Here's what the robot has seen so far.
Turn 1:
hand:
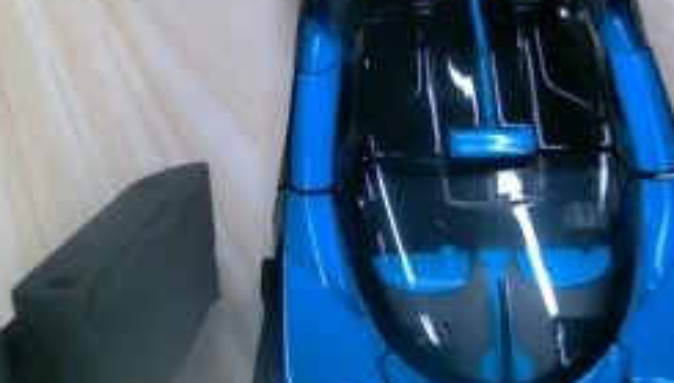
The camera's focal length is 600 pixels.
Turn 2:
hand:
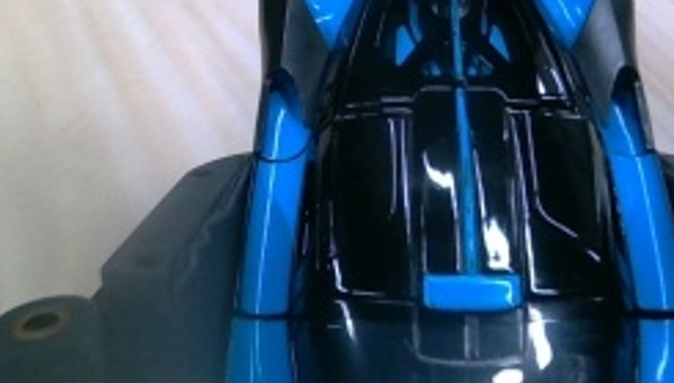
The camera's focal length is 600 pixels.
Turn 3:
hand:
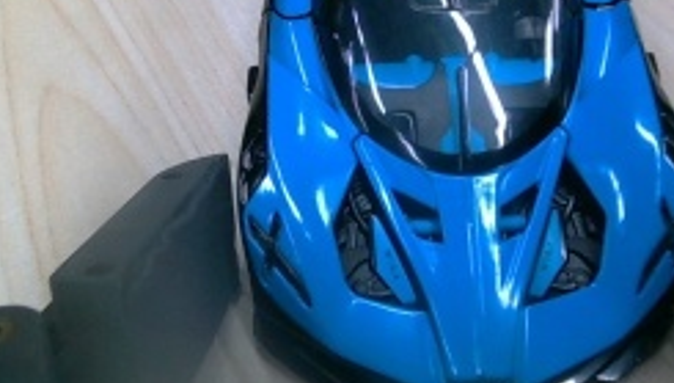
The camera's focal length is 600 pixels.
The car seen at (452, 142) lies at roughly 7.6 cm from the camera.
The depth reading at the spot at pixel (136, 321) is 6.7 cm.
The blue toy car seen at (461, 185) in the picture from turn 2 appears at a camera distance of 7.7 cm.
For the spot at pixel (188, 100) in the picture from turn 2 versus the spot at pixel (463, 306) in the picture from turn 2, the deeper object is the spot at pixel (188, 100) in the picture from turn 2.
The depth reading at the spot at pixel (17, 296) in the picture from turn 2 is 15.3 cm.
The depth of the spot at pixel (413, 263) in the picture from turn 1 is 7.6 cm.
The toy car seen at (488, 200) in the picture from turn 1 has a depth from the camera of 7.6 cm.
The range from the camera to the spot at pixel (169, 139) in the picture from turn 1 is 13.0 cm.
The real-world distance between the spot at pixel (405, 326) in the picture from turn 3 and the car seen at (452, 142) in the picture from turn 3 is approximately 2.4 cm.
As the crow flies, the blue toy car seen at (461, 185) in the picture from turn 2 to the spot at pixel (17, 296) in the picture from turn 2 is 12.3 cm.
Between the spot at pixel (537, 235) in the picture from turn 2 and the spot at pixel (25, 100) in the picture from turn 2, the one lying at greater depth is the spot at pixel (25, 100) in the picture from turn 2.
